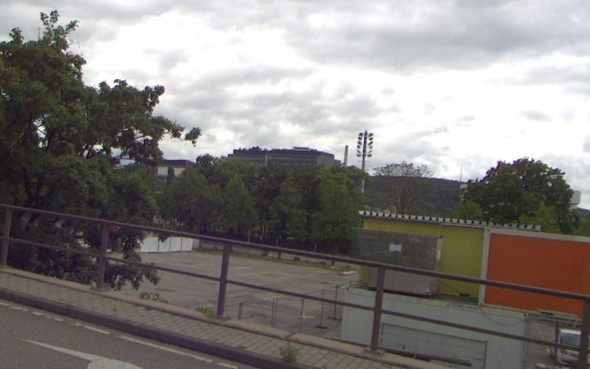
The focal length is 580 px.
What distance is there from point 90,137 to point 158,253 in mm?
59024

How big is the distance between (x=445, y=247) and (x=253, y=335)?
30.4ft

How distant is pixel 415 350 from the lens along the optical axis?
21893mm

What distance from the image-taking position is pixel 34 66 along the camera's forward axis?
11.2 metres

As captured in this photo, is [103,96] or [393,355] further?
[393,355]

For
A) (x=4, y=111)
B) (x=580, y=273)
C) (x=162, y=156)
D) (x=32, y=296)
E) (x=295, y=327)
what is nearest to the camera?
(x=32, y=296)

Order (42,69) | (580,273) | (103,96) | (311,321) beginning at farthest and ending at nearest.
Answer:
(311,321), (580,273), (103,96), (42,69)

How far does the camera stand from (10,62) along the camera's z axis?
1137 centimetres

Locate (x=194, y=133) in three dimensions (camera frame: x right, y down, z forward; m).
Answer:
(-2.63, -1.28, 15.07)

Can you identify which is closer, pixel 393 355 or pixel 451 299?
pixel 393 355

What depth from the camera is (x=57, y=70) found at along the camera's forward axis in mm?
11453

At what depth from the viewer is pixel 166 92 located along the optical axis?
50.9 feet

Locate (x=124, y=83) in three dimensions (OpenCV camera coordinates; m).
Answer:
(-4.53, -2.60, 15.08)

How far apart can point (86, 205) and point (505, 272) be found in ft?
50.9

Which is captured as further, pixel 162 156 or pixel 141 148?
pixel 162 156

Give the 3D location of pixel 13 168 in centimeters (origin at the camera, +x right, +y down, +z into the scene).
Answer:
(-670, -40, 1310)

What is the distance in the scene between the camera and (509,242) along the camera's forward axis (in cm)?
2129

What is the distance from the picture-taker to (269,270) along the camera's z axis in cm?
6393

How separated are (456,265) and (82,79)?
16.2 metres

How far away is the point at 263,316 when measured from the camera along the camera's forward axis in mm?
32811

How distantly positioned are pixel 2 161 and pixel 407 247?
15.0 m

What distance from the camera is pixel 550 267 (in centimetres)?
2085

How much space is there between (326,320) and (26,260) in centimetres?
2444
